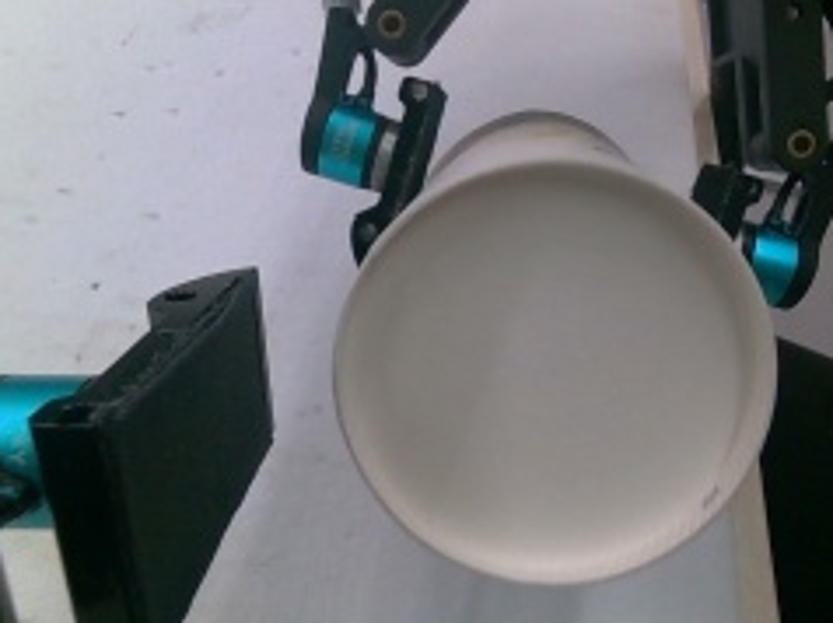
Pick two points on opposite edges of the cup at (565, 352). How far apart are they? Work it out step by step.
Actual span: about 4.9 cm
Endpoints: (423, 541), (681, 201)
Span in pixels = sqrt((681 - 423)^2 + (541 - 201)^2) = 427 px
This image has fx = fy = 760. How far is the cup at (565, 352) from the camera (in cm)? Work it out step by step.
Distance = focal length * actual span / span in pixels = 760 * 4.9 / 427 = 8.7 cm
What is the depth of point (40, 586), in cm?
18.2
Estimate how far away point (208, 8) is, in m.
0.33
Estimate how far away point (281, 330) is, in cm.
23.3
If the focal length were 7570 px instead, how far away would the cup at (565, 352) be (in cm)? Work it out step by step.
Distance = focal length * actual span / span in pixels = 7570 * 4.9 / 427 = 86.9 cm
